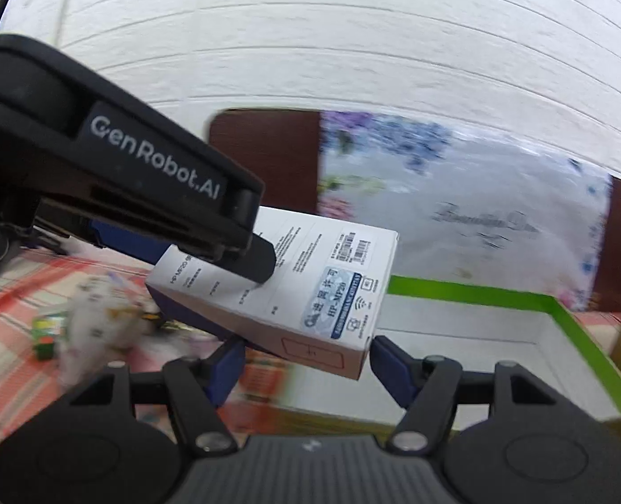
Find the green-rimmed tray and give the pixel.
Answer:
(593, 351)

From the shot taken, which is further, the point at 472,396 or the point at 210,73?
the point at 210,73

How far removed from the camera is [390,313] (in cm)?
32.8

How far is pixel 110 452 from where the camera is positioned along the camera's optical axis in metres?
0.04

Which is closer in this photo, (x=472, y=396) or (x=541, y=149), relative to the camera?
(x=472, y=396)

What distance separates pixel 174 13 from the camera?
36.3 centimetres

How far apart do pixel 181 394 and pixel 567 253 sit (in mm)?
533

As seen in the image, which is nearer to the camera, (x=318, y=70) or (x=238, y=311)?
(x=238, y=311)

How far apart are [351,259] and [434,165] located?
30.4 cm

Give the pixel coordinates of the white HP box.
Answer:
(294, 288)

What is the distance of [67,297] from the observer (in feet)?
1.14

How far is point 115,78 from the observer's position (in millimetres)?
396

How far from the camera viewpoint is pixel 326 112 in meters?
0.38

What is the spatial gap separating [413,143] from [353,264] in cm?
30.2

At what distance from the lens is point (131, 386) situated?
0.07m

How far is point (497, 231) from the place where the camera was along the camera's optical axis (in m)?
0.40

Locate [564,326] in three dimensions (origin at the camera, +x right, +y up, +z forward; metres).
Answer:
(0.276, -0.077, 0.275)

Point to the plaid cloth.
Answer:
(13,297)

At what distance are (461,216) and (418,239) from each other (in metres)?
0.07

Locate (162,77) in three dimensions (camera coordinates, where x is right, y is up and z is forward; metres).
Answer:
(-0.212, 0.252, 0.394)
